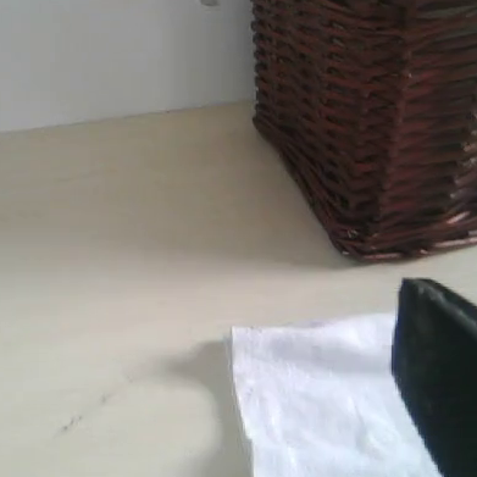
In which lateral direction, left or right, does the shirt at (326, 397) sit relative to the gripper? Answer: To bring the tool in line with the shirt at (326, 397), nudge it right.
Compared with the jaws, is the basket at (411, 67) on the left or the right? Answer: In this image, the basket at (411, 67) sits on the gripper's right.
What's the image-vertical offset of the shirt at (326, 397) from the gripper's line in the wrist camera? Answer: To bring the jaws onto the shirt at (326, 397) vertically in the wrist view, the gripper should travel 19.4 cm down.
